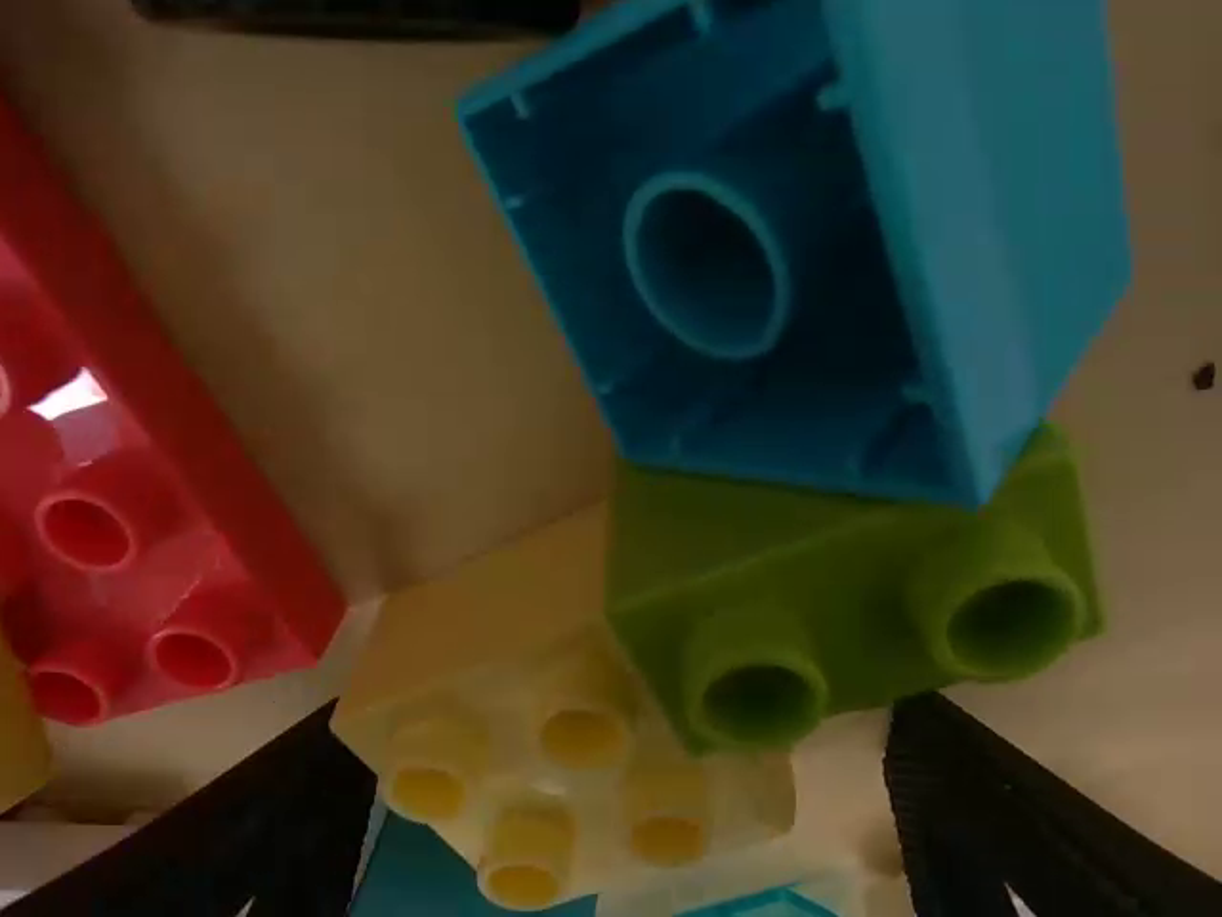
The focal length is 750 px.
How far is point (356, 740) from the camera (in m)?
0.069
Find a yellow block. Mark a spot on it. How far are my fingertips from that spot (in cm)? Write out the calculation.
Where the fingertips would meet: at (631, 736), depth ≈ 9.5 cm
Yellow block: at (489, 640), depth ≈ 6.6 cm
Ahead = object depth − fingertip depth = 6.6 − 9.5 = -2.9 cm
Right of the fingertips ≈ -1.3 cm
Down from the fingertips ≈ -1.9 cm
Total distance = √(ahead² + right² + down²) = √((-2.9)² + (-1.3)² + (-1.9)²) = 3.7 cm
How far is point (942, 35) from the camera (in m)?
0.036
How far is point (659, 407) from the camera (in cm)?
6.2
